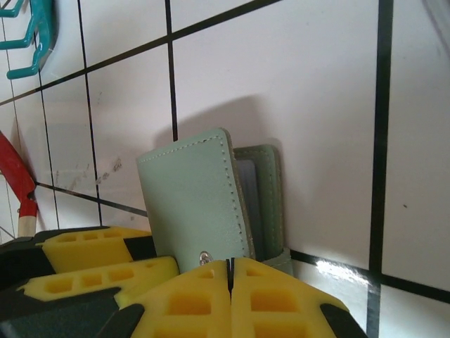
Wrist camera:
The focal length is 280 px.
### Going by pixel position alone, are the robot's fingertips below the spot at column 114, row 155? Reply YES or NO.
YES.

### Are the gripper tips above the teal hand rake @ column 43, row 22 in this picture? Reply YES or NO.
NO.

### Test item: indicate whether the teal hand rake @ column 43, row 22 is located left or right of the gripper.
Left.

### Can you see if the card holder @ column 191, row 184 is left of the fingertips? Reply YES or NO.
YES.

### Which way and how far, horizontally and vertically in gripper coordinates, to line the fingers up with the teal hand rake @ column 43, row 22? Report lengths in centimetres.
Left 15.2 centimetres, up 8.1 centimetres.

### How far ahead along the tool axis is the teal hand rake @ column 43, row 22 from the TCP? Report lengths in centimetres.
18.8 centimetres.

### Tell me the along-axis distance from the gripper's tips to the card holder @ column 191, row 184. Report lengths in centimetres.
3.5 centimetres.

